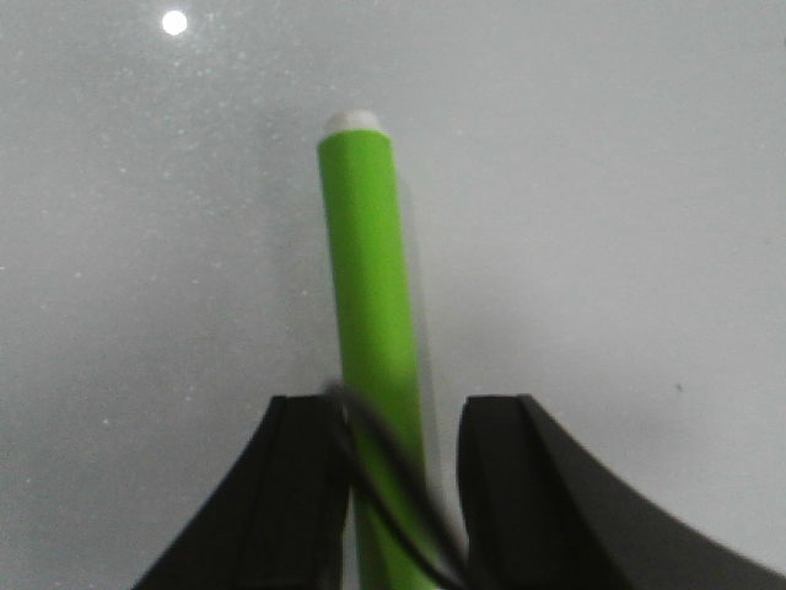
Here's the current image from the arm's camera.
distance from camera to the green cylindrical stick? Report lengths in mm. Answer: 111 millimeters or so.
